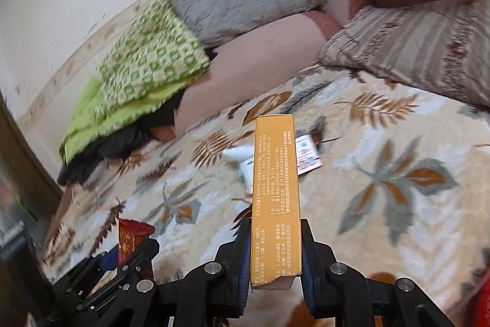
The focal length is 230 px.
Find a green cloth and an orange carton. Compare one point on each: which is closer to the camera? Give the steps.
Green cloth: at (157, 58), depth ~ 62.3 cm
Orange carton: at (275, 259), depth ~ 9.8 cm
Depths: 9.8 < 62.3
Answer: orange carton
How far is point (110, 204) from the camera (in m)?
0.482
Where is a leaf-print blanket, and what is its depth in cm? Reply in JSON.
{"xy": [419, 182], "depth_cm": 23.0}
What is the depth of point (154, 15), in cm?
66.9
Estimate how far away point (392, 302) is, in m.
0.064
